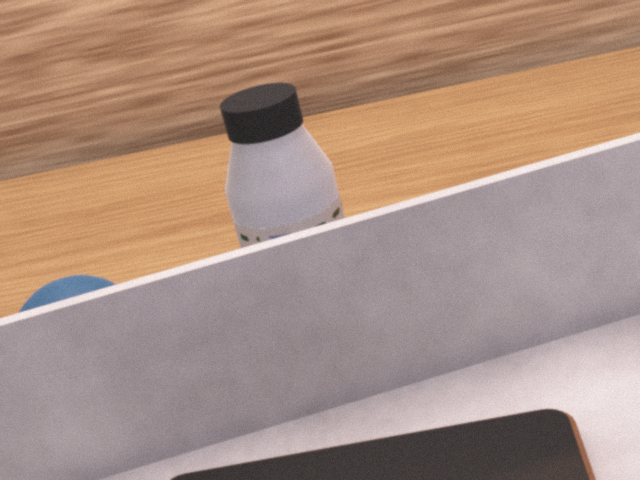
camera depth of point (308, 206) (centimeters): 42.4
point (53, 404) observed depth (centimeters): 39.8
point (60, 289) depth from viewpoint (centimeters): 44.2
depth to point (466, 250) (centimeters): 40.6
